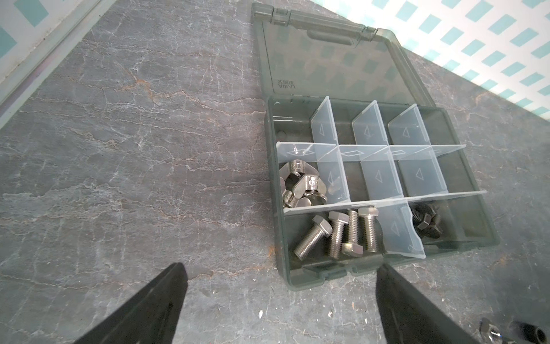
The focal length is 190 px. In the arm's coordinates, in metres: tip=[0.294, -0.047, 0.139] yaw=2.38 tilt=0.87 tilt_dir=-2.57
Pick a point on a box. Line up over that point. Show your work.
Box: pixel (354, 117)
Where the gripper would land: (245, 260)
Gap right in the image ≈ 0.154 m
Gap up in the image ≈ 0.184 m
Image right, in the arm's axes = (cos(yaw), sin(yaw)) = (cos(2.38), sin(2.38)) = (-0.724, 0.690)
Image up, in the arm's axes = (-sin(yaw), cos(yaw)) = (-0.690, -0.724)
Move = gap right × image right + gap up × image up = 0.154 × (-0.724, 0.690) + 0.184 × (-0.690, -0.724) = (-0.238, -0.027) m
New position = tip + move = (0.294, -0.047) + (-0.238, -0.027) = (0.056, -0.074) m
Distance to move = √((-0.238)² + (-0.027)²) = 0.240 m
Lined up to begin with (within 0.02 m)? 0.240 ≥ 0.02, so no
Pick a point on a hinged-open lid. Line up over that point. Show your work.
Hinged-open lid: pixel (323, 56)
Where the gripper would land: (245, 260)
Gap right in the image ≈ 0.122 m
Gap up in the image ≈ 0.308 m
Image right, in the arm's axes = (cos(yaw), sin(yaw)) = (cos(2.38), sin(2.38)) = (-0.724, 0.690)
Image up, in the arm's axes = (-sin(yaw), cos(yaw)) = (-0.690, -0.724)
Move = gap right × image right + gap up × image up = 0.122 × (-0.724, 0.690) + 0.308 × (-0.690, -0.724) = (-0.301, -0.139) m
New position = tip + move = (0.294, -0.047) + (-0.301, -0.139) = (-0.007, -0.186) m
Distance to move = √((-0.301)² + (-0.139)²) = 0.332 m
Lined up to begin with (within 0.02 m)? 0.332 ≥ 0.02, so no
